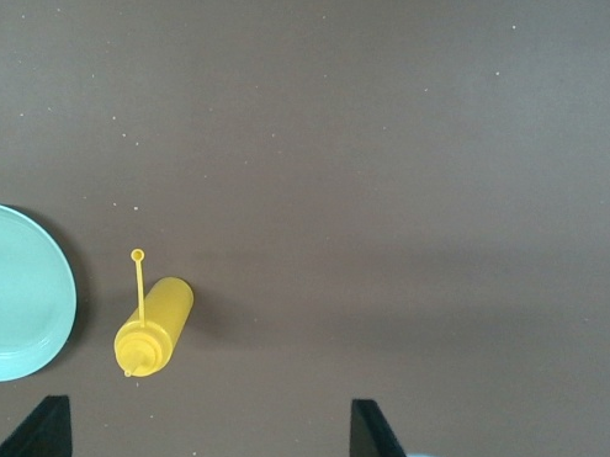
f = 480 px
Operator: State whether the yellow squeeze bottle appears left or right of the gripper.
Robot: left
Operator: Guess how far the yellow squeeze bottle is from the lens. Round it. Write numbers in words.
Robot: thirty-seven centimetres
